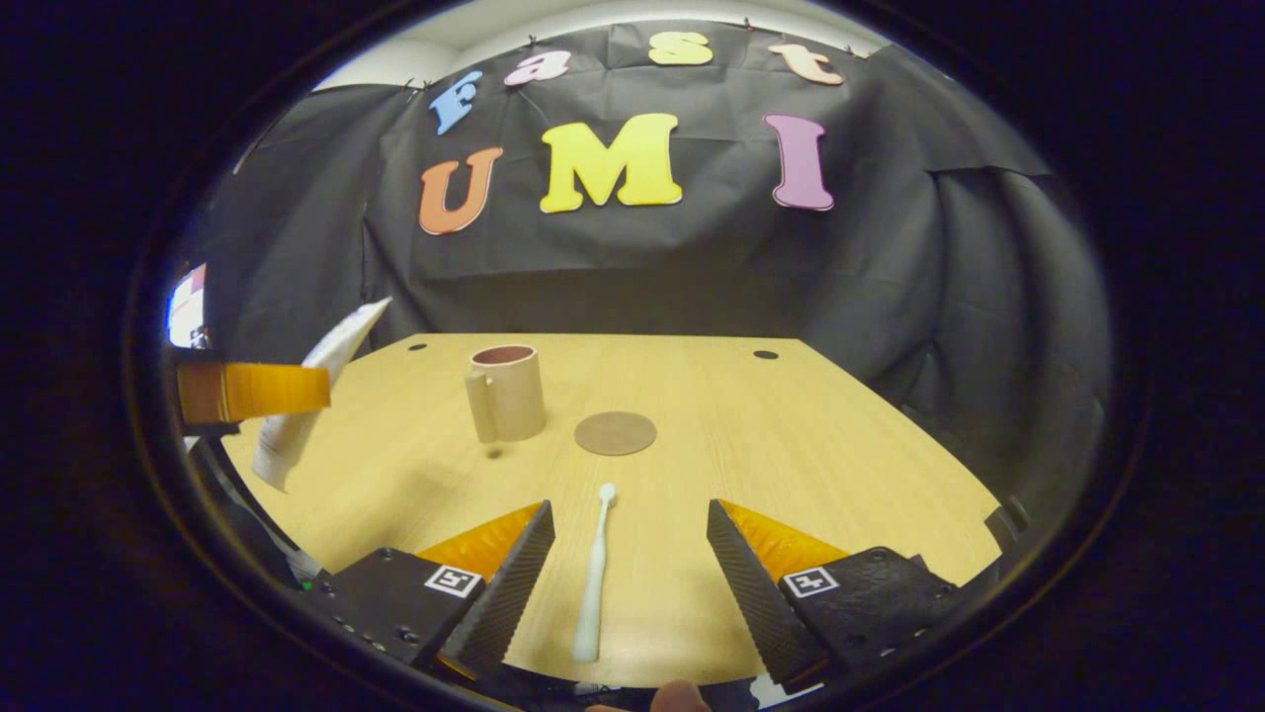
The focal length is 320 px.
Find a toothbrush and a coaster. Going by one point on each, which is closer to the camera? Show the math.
Toothbrush: at (595, 575), depth ≈ 15.7 cm
Coaster: at (615, 433), depth ≈ 34.2 cm
Depths: 15.7 < 34.2
Closer to the camera: toothbrush
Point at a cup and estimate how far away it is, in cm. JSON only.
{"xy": [507, 393], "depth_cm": 30.9}
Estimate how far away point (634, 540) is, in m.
0.195
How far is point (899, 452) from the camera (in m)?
0.255
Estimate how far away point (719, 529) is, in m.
0.120
